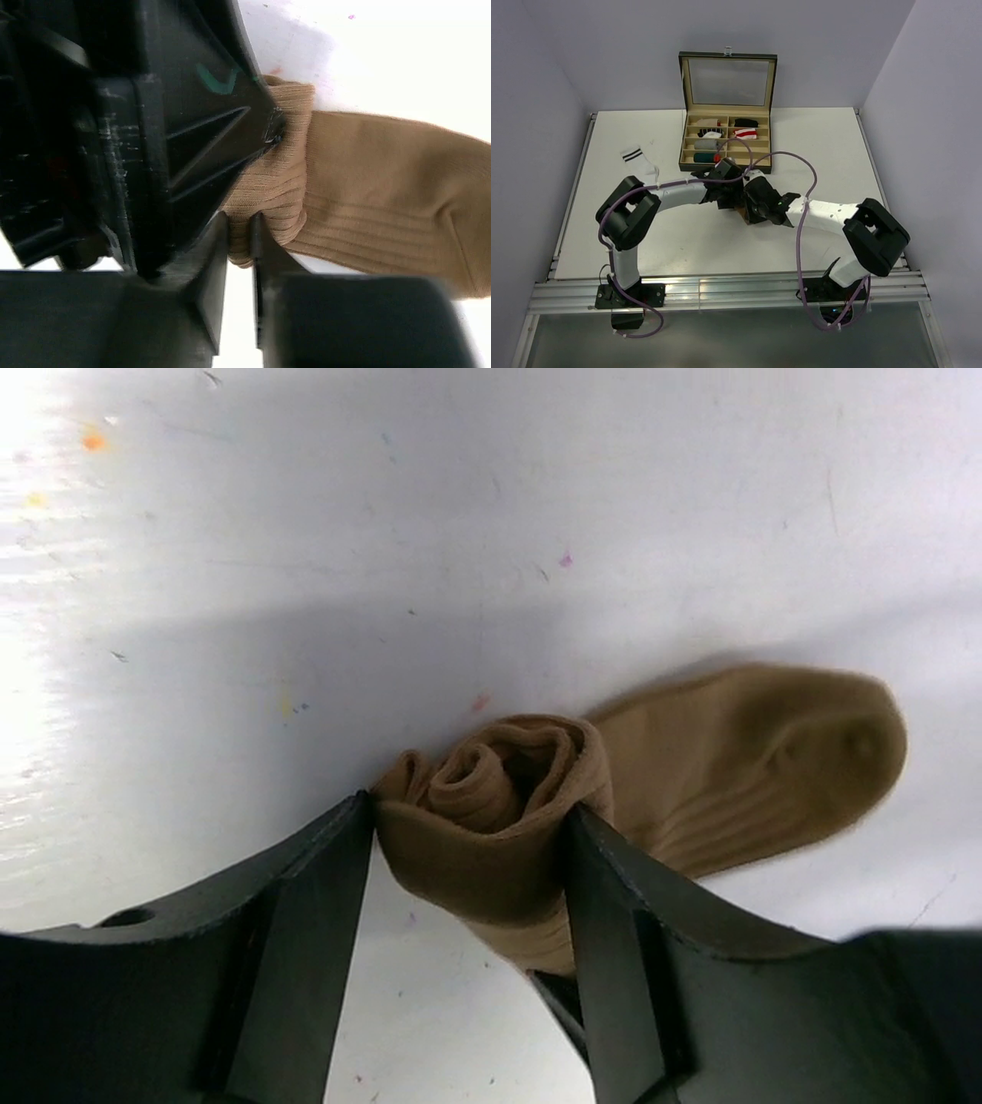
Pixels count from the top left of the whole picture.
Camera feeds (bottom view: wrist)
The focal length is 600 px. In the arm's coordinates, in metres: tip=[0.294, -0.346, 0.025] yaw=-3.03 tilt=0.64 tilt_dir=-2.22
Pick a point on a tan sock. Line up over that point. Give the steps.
Tan sock: at (768, 753)
Going straight down, the gripper lands at: (464, 811)
Offset right in the picture: about 0.102 m
Offset up in the picture: about -0.003 m
Picture right, in the arm's axes = (cos(yaw), sin(yaw)) = (cos(-3.03), sin(-3.03)) = (-0.994, -0.111)
Picture up, in the arm's axes = (-sin(yaw), cos(yaw)) = (0.111, -0.994)
Move = offset right * picture right + offset up * picture up = 0.102 * (-0.994, -0.111) + (-0.003) * (0.111, -0.994) = (-0.102, -0.008) m
New position = tip + move = (0.294, -0.346) + (-0.102, -0.008) = (0.192, -0.354) m
Length of the move = sqrt((-0.102)^2 + (-0.008)^2) = 0.102 m
Lined up before moving (within 0.02 m)? 0.102 >= 0.02, so no
